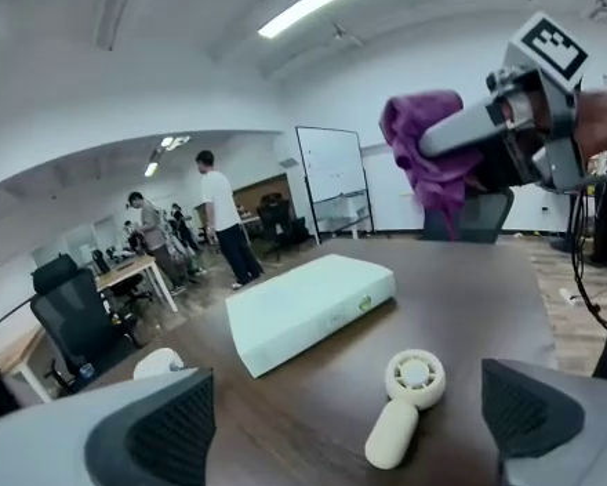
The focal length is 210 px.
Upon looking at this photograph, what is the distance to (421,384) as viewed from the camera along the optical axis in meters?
0.179

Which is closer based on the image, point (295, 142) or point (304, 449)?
point (304, 449)

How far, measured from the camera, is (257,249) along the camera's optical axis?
445.5 centimetres

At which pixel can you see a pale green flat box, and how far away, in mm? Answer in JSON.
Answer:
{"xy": [305, 308], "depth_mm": 360}

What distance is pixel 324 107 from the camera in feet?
10.709

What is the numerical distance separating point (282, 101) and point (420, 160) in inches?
172.11

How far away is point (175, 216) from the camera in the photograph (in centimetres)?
452.3

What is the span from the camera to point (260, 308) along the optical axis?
16.08 inches

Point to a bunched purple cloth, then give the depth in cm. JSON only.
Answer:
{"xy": [432, 112], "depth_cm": 14.5}

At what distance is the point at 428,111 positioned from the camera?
0.479 feet

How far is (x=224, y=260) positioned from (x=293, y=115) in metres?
3.171

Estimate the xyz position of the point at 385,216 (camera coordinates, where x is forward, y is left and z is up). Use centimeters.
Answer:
(324.8, -133.2, 46.8)

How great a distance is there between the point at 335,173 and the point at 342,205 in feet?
1.661

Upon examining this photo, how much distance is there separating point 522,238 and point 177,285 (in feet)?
17.541

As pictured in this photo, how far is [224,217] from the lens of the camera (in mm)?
2404

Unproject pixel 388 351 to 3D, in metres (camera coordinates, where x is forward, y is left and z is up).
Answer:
(0.281, -0.129, -0.171)

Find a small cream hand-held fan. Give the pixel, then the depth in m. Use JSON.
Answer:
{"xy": [400, 406], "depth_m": 0.168}

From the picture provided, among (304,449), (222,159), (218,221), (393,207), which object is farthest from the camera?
(222,159)

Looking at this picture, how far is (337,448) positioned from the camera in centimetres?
16.8

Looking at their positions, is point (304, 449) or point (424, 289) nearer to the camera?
point (304, 449)
